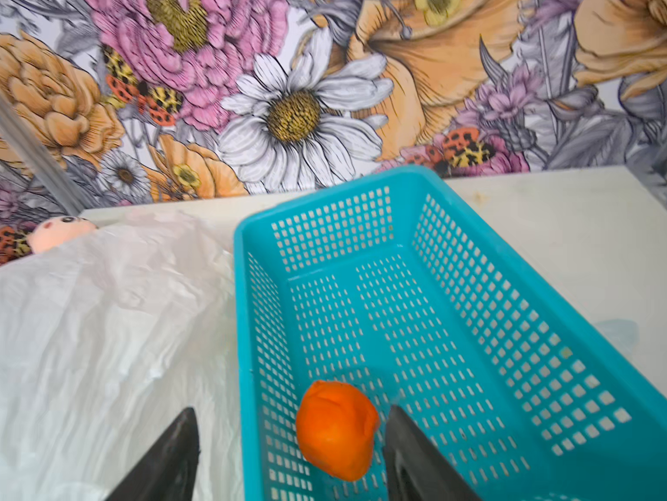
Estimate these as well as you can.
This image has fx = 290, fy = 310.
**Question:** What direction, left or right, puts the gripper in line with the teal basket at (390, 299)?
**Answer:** right

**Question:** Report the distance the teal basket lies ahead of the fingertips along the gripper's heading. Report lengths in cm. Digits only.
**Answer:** 25.3

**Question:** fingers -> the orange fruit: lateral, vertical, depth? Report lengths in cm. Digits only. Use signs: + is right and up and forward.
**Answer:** (3.7, -13.3, 9.4)

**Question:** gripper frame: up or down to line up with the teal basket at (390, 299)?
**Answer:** down

